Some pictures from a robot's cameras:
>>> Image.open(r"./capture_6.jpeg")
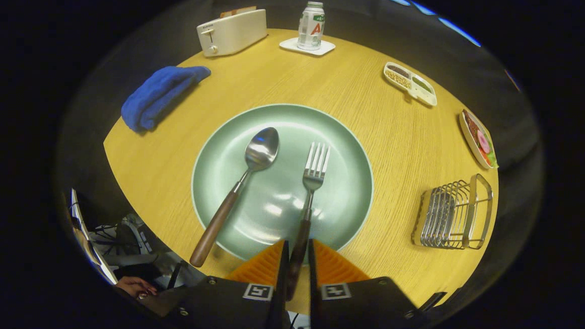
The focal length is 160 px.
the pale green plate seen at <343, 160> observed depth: 7.3 in
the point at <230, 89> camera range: 9.8 in
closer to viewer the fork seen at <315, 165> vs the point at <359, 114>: the fork seen at <315, 165>
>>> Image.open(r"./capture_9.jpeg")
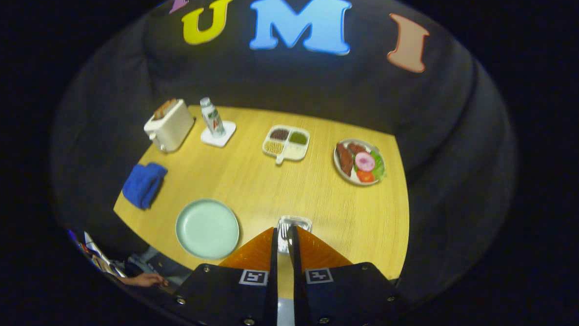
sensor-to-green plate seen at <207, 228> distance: 14.2 in
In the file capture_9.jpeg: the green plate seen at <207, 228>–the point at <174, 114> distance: 19.0 in
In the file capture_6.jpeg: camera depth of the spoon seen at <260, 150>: 7.1 in
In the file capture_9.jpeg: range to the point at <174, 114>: 17.8 in
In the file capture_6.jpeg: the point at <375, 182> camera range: 7.4 in
